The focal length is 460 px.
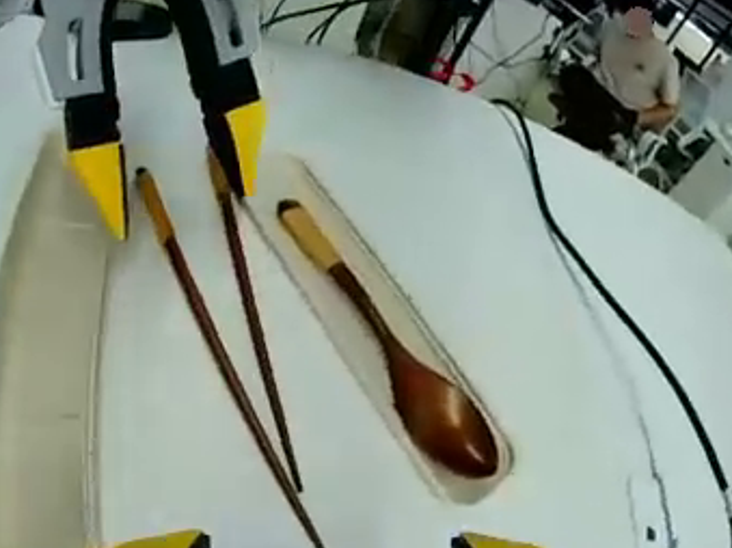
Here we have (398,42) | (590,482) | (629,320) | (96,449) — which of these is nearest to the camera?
(96,449)

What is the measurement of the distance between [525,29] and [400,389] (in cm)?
184.2

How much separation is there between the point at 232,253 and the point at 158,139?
112 mm

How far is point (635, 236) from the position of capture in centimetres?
45.9

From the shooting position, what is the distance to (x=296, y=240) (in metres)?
0.254

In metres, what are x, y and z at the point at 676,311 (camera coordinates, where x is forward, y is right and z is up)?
(0.400, 0.331, -0.028)

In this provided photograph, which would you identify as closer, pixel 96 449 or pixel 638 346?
pixel 96 449

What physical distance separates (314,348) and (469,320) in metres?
0.101

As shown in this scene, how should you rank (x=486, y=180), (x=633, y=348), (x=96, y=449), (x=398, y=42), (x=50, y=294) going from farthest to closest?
(x=398, y=42) → (x=486, y=180) → (x=633, y=348) → (x=50, y=294) → (x=96, y=449)

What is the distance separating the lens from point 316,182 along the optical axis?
293 mm

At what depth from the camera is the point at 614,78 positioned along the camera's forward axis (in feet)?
5.533

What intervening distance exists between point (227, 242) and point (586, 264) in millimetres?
268

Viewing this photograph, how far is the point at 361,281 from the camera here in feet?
0.830

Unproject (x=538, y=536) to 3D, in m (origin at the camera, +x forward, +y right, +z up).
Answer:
(0.192, 0.092, -0.130)

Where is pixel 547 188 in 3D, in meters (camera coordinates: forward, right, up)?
(0.426, 0.181, 0.089)

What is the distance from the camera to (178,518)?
144mm

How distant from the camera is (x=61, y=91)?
0.463ft

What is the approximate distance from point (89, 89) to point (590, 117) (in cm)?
203.4

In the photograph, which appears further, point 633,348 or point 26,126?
point 633,348

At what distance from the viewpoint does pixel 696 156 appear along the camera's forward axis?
2381 millimetres

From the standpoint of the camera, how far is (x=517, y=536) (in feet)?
0.618

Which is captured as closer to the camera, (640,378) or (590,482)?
(590,482)

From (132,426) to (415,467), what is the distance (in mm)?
127
